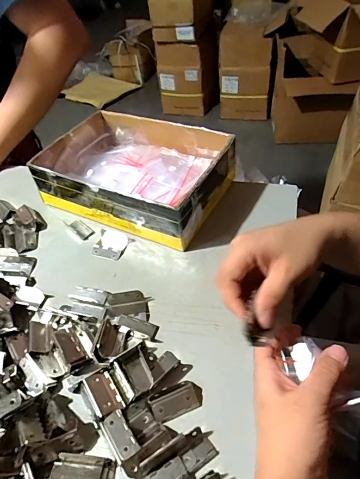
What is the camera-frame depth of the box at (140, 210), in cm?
53.2
